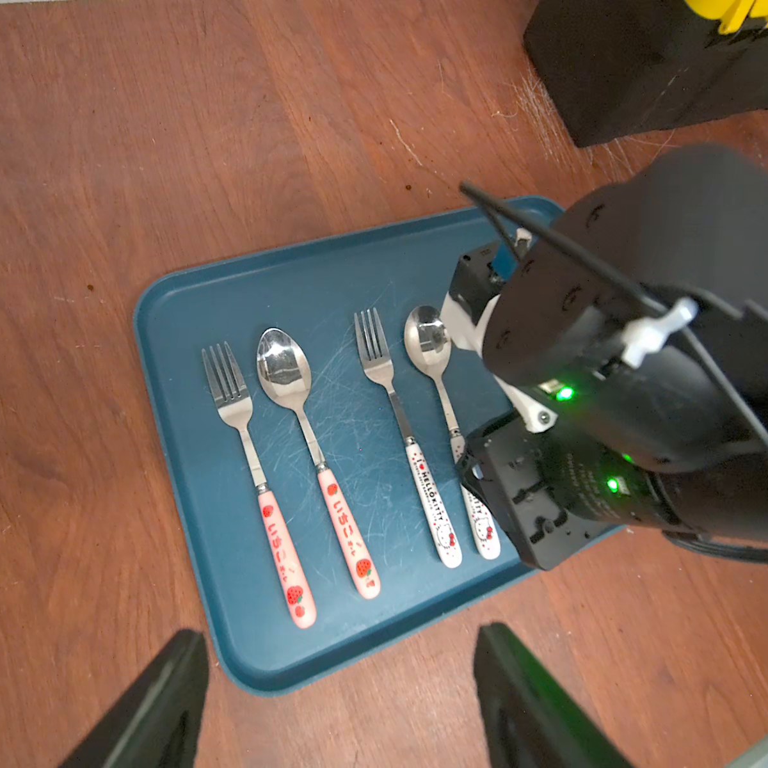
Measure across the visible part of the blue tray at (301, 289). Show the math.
True span ~ 27.5 cm
Edge pixels: (306, 243), (398, 639)
Span in the image = sqrt((398 - 306)**2 + (639 - 243)**2) = 407 px
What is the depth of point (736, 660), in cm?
33.1
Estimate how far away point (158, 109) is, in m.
0.359
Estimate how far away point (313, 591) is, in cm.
28.0
